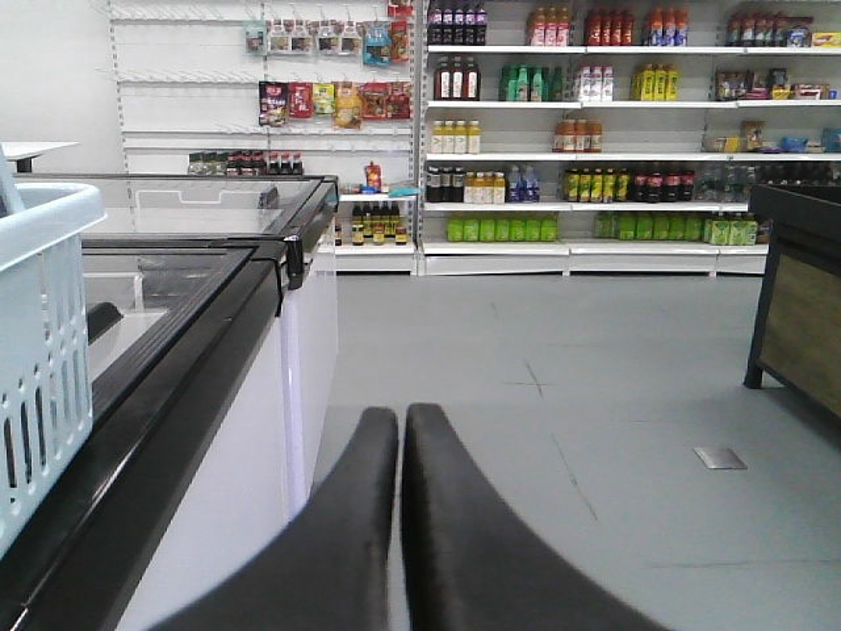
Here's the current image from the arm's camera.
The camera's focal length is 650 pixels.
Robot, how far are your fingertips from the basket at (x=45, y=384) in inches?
10.8
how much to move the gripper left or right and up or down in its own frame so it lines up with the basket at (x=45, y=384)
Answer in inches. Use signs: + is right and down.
(-6.9, 3.7)
